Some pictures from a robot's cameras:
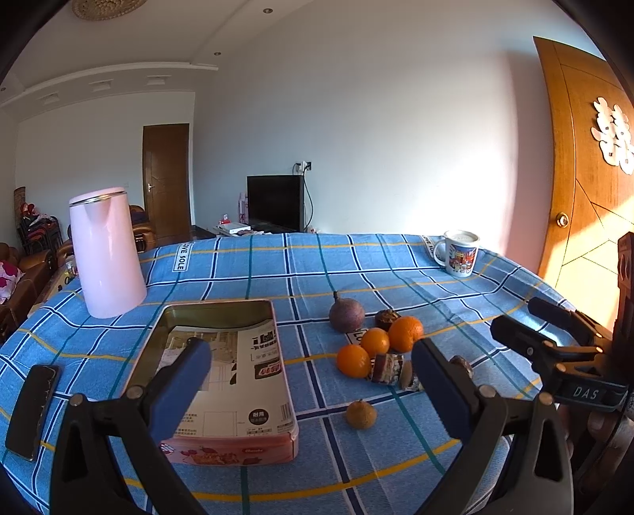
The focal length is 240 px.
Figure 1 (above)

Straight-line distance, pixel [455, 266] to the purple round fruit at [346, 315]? roughly 373 millimeters
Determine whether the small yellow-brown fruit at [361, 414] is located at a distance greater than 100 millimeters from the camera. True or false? true
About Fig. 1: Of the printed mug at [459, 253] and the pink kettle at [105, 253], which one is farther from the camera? the printed mug
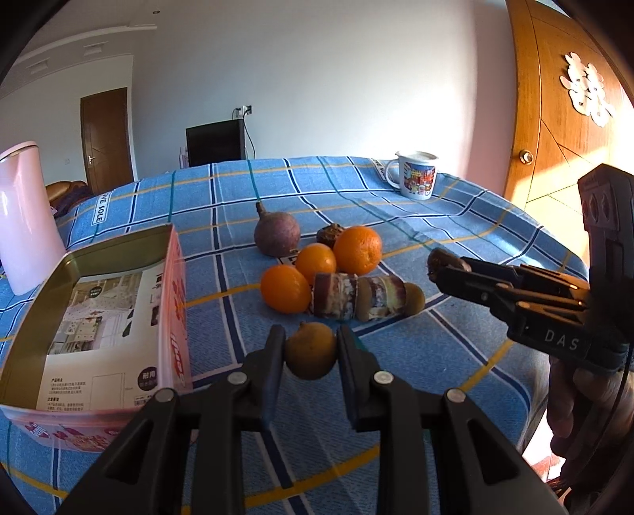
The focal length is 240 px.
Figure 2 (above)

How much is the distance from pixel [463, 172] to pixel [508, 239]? roughly 850 millimeters
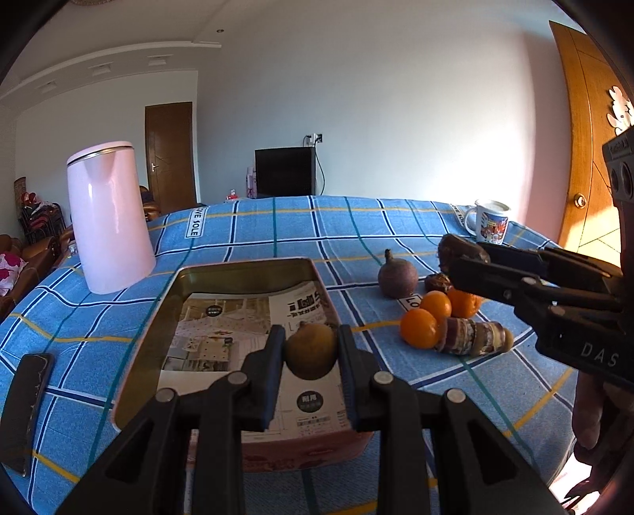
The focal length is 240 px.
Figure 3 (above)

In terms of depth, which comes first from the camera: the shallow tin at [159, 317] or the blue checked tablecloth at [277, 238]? the shallow tin
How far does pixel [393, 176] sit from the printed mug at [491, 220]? roughly 1034 millimeters
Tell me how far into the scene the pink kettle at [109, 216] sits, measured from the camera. roughly 244 millimeters
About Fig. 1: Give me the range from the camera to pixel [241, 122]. roughly 2342 millimeters
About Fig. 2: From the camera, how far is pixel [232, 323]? roughly 168 millimeters
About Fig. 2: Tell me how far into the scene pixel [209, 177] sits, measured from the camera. roughly 405 millimeters
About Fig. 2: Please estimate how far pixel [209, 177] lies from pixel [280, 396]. roughly 414 millimeters
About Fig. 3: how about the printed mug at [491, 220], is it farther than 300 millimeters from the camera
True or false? true
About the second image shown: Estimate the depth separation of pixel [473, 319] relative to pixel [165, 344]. roughly 74 millimeters
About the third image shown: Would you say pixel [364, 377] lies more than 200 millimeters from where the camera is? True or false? false
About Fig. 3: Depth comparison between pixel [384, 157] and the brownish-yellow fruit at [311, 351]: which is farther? pixel [384, 157]
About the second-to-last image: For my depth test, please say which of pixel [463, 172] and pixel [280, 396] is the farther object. pixel [463, 172]
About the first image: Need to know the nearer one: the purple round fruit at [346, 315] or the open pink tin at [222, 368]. the open pink tin
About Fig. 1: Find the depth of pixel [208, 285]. roughly 440 millimeters
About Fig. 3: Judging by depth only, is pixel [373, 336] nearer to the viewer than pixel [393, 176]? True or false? true
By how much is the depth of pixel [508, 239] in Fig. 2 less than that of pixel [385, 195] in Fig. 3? 1110 millimeters
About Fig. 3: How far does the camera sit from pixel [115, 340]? roughly 185 millimeters
